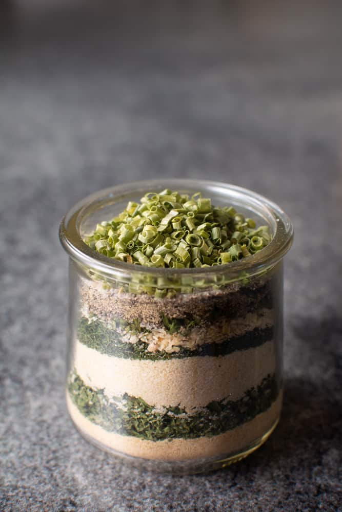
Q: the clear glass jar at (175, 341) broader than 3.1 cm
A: yep
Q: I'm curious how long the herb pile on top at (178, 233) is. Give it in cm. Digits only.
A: 5.9
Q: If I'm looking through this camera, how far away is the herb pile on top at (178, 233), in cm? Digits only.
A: 28.2
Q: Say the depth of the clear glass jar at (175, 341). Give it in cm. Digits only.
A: 26.7
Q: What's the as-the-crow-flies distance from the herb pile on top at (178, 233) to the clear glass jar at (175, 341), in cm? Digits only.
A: 3.6
